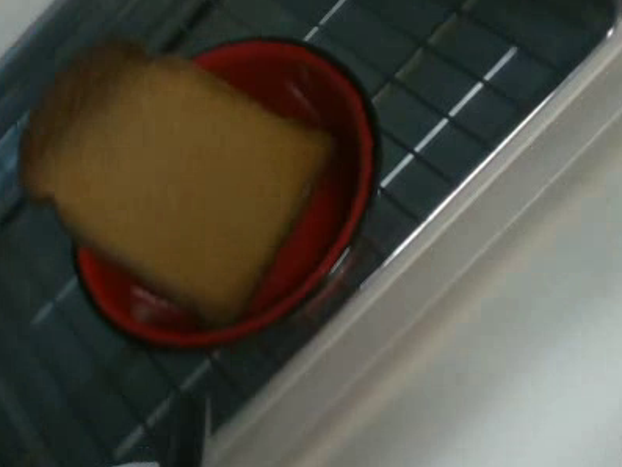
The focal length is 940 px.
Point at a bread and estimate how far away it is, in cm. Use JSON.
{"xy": [166, 170], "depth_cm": 43.1}
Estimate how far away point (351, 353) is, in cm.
44.1
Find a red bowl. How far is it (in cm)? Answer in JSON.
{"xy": [289, 76], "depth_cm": 43.6}
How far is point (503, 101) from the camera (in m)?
0.463
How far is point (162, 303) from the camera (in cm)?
43.4
